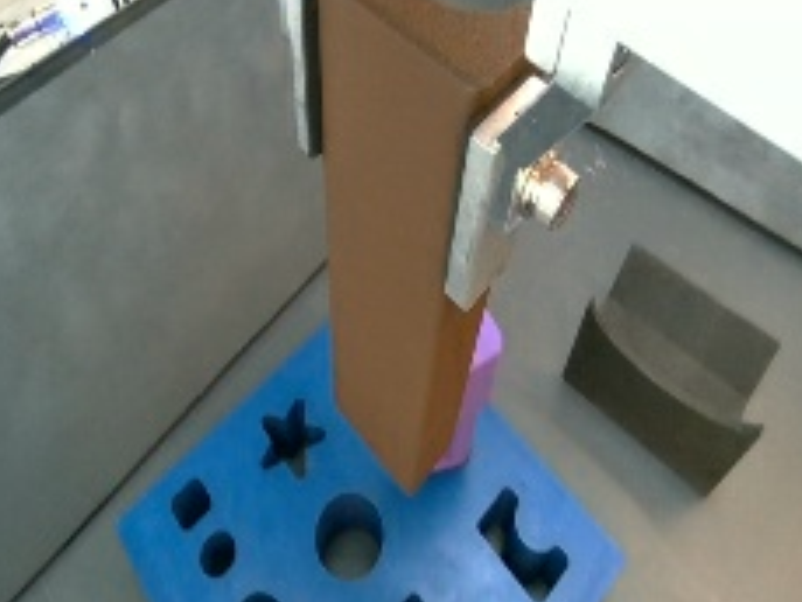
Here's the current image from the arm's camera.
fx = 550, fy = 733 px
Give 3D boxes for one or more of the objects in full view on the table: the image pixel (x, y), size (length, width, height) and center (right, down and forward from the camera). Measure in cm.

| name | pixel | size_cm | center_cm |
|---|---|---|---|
| dark gray curved block | [667, 362] | [11.9, 11.0, 6.5] | [20.9, 2.9, 43.3] |

